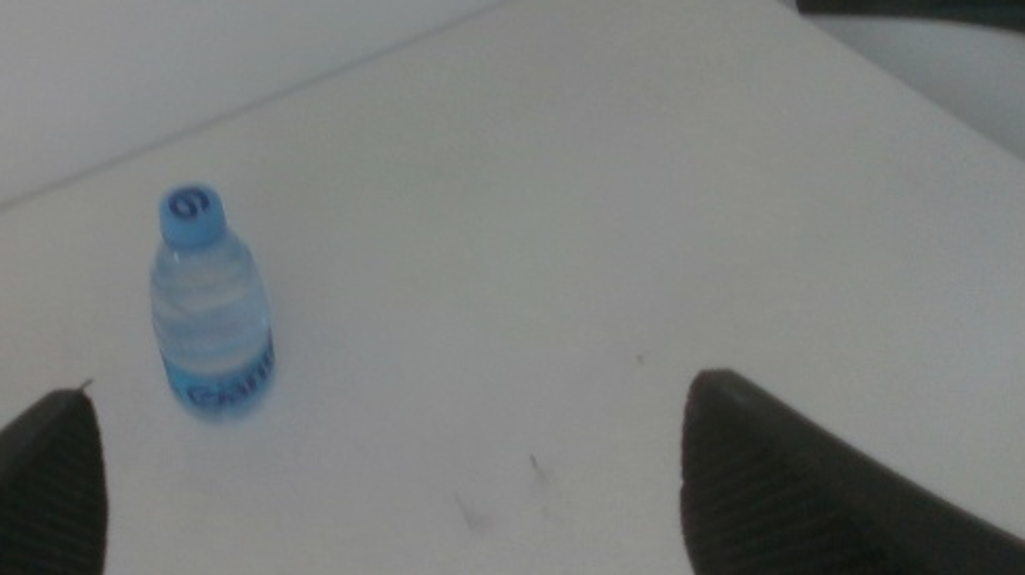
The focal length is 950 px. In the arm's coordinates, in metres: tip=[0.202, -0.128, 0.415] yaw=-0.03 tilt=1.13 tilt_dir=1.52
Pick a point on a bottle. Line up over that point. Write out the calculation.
Bottle: pixel (208, 299)
Spot straight below the gripper: below the picture
Offset right in the picture ≈ -0.074 m
Offset up in the picture ≈ 0.233 m
Picture right, in the arm's axes = (cos(yaw), sin(yaw)) = (cos(-0.03), sin(-0.03)) = (1.000, -0.030)
Picture up, in the arm's axes = (-sin(yaw), cos(yaw)) = (0.030, 1.000)
Move = offset right · picture right + offset up · picture up = -0.074 · (1.000, -0.030) + 0.233 · (0.030, 1.000) = (-0.067, 0.235) m
Goal = tip + move = (0.202, -0.128) + (-0.067, 0.235) = (0.135, 0.107) m
Length of the move = √((-0.067)² + 0.235²) = 0.244 m
Lined up before moving (within 0.02 m)? 0.244 ≥ 0.02, so no
